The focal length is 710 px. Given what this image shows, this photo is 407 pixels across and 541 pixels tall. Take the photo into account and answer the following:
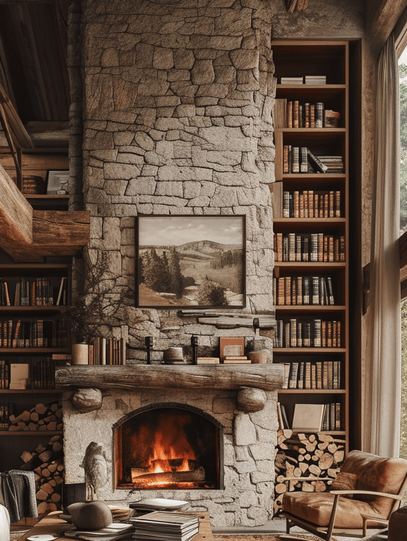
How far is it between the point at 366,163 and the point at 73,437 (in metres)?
3.56

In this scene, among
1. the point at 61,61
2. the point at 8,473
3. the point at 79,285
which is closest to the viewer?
the point at 8,473

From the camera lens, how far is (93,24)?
6344 millimetres

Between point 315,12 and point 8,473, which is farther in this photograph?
point 315,12

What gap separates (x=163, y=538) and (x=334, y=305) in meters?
3.42

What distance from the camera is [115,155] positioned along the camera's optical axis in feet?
20.5

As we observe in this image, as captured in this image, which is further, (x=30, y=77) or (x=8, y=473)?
(x=30, y=77)

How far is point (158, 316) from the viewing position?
6.15 m

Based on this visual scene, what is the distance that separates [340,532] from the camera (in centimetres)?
474

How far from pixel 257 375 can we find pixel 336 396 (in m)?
1.33

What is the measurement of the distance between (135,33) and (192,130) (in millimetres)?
1018

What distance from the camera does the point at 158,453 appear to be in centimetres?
624

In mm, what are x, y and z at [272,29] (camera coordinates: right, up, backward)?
(637, 2229, -6658)

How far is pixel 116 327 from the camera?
6.13 metres

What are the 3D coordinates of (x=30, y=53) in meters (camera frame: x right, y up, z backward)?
(-1.80, 2.26, -7.36)

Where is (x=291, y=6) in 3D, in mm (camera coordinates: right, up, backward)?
(800, 2417, -6593)

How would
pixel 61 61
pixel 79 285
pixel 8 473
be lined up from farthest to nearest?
pixel 61 61 > pixel 79 285 > pixel 8 473

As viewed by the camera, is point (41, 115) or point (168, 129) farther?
point (41, 115)

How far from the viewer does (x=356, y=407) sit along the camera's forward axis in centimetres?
656

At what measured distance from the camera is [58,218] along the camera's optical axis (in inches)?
233

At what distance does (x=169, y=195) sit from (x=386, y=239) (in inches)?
73.7

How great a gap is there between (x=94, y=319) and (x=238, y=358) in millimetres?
1277

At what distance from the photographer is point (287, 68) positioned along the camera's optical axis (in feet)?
23.9
